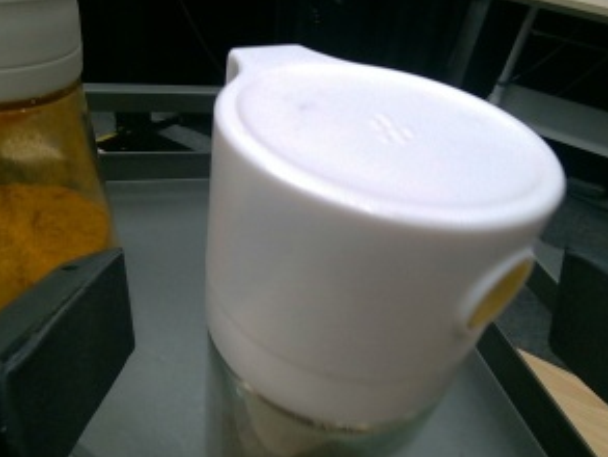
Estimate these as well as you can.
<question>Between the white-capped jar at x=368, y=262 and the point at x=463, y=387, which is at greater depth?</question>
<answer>The point at x=463, y=387 is the more distant one.</answer>
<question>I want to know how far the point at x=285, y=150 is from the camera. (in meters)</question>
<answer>The camera is 0.068 meters from the point at x=285, y=150.</answer>
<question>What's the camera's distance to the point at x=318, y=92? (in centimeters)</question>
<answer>It's about 8.6 centimeters away.</answer>
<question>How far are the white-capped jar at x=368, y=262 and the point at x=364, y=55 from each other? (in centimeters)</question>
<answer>Just about 223.7 centimeters.</answer>
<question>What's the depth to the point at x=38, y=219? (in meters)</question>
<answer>Depth: 0.146 meters.</answer>
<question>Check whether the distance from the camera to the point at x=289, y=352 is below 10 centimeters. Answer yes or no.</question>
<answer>Yes</answer>
